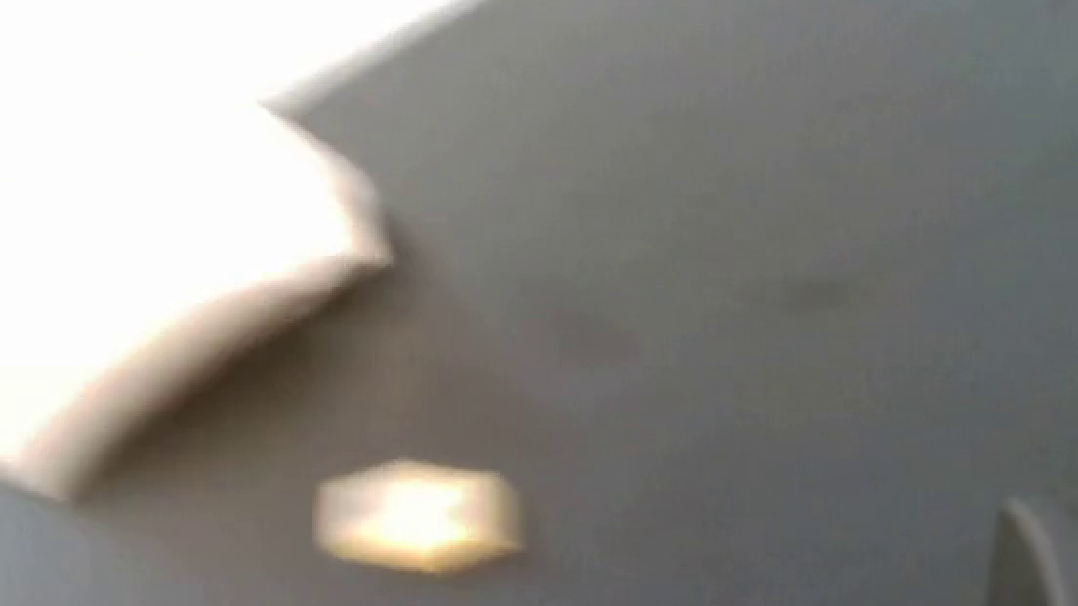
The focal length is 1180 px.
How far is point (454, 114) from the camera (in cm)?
50.6
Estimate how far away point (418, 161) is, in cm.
49.5
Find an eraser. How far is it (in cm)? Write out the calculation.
Location: (416, 517)
Endpoints: (412, 572), (427, 463)
Apparent size = sqrt((427 - 412)**2 + (572 - 463)**2) = 110 px
Actual size ~ 3.6 cm
Depth = focal length * actual size / apparent size = 1180 * 3.6 / 110 = 38.6 cm
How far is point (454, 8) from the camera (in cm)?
56.7
